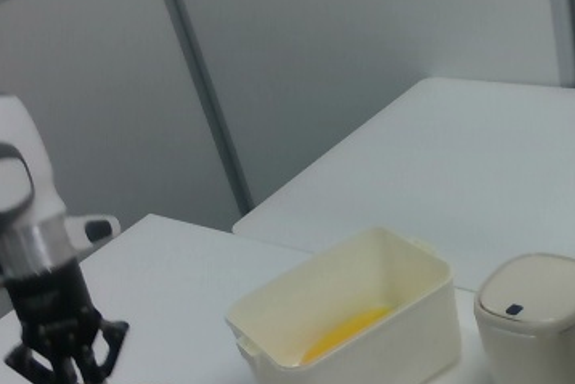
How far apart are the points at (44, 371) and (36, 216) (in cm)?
19.2
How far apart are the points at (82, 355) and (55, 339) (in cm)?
3.3
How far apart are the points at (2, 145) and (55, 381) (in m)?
0.272
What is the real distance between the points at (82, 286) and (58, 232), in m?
0.069
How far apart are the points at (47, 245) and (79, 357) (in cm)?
13.2
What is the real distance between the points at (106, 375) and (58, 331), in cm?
6.9
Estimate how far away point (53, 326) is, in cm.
103.6
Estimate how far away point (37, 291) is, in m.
0.998
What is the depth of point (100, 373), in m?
1.054
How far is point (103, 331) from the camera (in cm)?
104.9
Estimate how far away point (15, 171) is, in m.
0.924
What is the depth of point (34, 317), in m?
1.006
